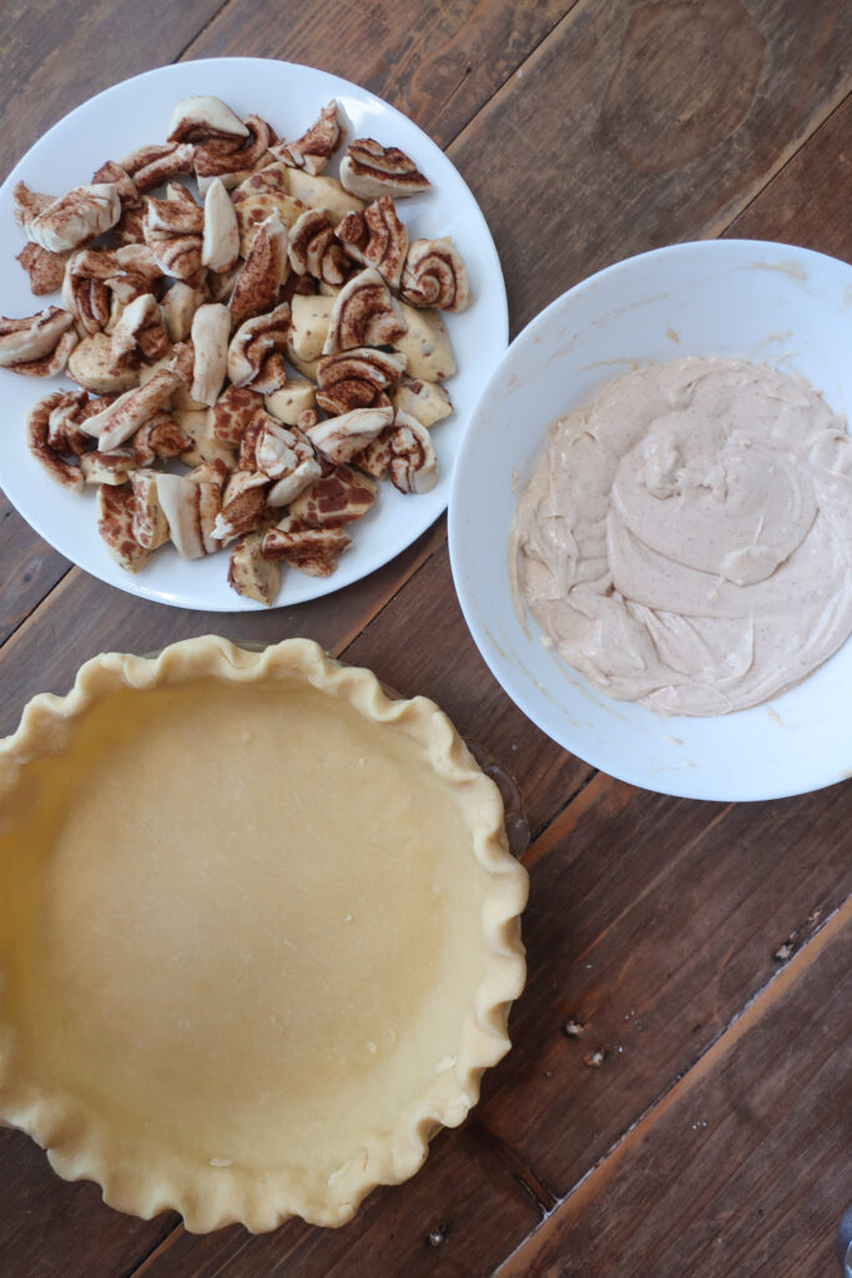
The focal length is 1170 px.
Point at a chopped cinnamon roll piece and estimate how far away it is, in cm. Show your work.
Position in the image: (261, 272)
Opposite edges: (237, 327), (280, 220)
Size in the image = √((280 − 237)² + (327 − 220)²) = 115 px
Real size ≈ 5.0 cm
Distance from the camera = focal length × real size ÷ size in the image = 1170 × 5.0 ÷ 115 = 50.9 cm
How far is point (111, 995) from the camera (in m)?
0.500
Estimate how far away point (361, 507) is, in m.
0.513
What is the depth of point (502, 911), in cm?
46.8
